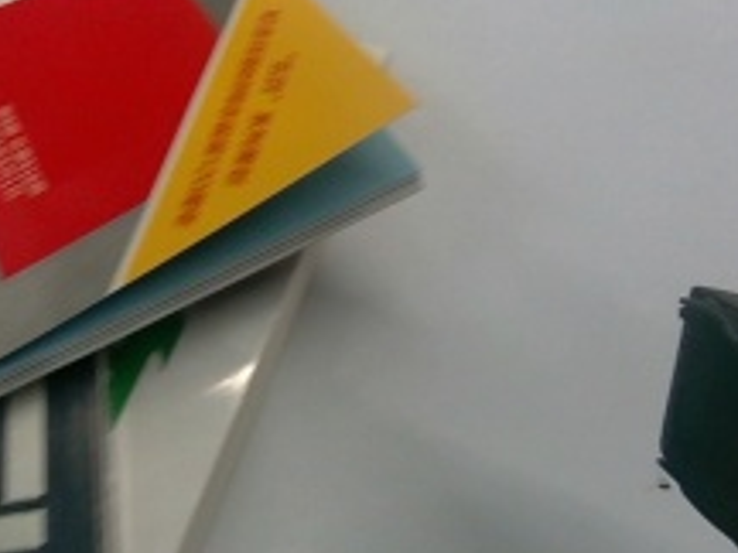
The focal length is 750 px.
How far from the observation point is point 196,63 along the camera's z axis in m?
0.125

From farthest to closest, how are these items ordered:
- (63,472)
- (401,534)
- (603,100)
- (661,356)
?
(603,100) → (661,356) → (401,534) → (63,472)

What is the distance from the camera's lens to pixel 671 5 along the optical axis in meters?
0.193

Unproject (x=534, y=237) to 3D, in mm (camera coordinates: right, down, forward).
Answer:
(33, -8, 160)

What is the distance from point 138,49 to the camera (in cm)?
12.7

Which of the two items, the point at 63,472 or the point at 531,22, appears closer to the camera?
the point at 63,472

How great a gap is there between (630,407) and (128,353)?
9.1cm

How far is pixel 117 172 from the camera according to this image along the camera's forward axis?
0.115 meters

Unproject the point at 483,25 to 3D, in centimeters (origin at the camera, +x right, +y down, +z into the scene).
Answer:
(2.7, -6.1, 18.6)

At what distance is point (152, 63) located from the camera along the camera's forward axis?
126 millimetres

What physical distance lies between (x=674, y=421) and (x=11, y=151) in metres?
0.104

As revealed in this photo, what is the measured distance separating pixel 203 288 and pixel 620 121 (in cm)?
10.9

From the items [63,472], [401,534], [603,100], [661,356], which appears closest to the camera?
[63,472]

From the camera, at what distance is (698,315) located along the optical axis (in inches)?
3.38

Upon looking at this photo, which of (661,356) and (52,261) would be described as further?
(661,356)

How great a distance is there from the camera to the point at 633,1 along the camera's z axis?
0.192m

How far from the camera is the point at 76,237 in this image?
0.110m

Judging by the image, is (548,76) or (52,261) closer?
(52,261)

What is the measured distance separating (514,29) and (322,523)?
4.93 inches

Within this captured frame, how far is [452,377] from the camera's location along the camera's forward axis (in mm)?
144

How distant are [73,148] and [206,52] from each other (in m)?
0.028

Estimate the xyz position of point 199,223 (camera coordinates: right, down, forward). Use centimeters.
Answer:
(-2.5, -0.8, 10.9)

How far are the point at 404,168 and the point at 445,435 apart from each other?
50 mm
